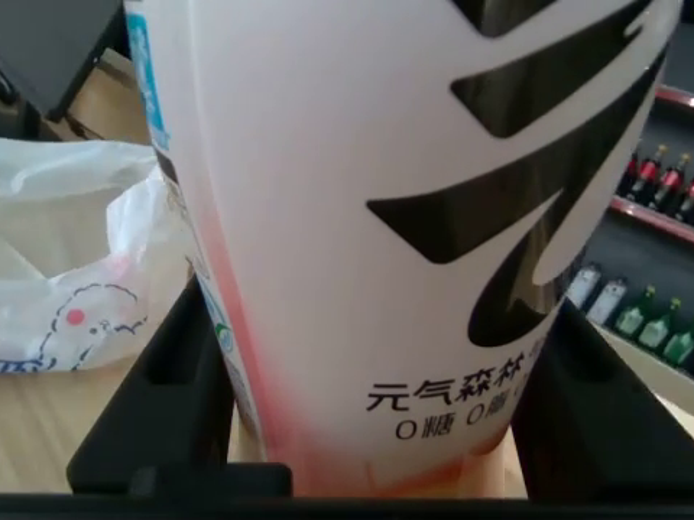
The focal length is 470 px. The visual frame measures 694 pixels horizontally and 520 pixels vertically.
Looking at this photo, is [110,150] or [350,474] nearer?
[350,474]

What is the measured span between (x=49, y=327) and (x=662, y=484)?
37.3 cm

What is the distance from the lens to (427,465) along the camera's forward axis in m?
0.08

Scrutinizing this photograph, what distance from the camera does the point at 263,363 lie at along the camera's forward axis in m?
0.07

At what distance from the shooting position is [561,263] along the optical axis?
2.63 inches

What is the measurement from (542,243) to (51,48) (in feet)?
2.35

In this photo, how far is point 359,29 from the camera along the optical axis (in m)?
0.04

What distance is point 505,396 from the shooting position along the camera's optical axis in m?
0.08

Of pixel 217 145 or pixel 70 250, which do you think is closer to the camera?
pixel 217 145

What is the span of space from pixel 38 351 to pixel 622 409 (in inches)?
14.56

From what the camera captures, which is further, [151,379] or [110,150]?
[110,150]

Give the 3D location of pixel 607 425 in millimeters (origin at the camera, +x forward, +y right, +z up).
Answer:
(76, 41, -26)

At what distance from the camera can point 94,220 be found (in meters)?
0.46

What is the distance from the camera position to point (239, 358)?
75mm

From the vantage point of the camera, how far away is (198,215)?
0.06 m

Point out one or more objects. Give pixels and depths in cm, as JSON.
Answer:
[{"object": "bottle", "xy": [404, 217], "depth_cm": 5.5}]

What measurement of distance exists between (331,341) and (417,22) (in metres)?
0.04

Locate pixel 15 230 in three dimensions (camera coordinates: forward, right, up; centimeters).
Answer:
(44.4, -31.9, 2.8)
